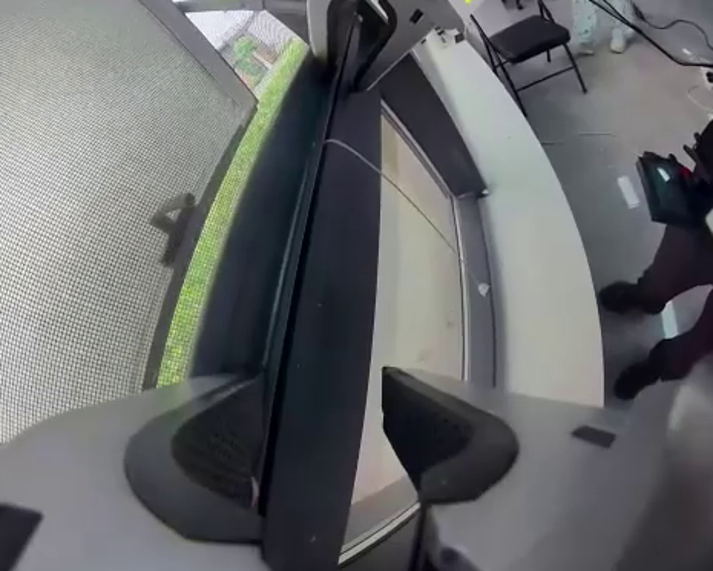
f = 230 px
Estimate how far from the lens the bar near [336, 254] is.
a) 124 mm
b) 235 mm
a

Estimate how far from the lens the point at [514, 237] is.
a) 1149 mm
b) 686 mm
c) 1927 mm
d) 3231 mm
b

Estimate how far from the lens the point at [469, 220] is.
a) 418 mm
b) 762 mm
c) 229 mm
b

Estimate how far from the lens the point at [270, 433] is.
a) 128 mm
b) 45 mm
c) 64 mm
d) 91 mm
d

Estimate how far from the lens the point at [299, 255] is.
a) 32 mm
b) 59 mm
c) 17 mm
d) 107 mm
d

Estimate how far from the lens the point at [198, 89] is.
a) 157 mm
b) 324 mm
b

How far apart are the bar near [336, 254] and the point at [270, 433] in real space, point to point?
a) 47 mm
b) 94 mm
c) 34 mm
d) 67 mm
b

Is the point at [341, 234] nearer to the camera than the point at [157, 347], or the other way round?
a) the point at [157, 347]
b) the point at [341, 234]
b

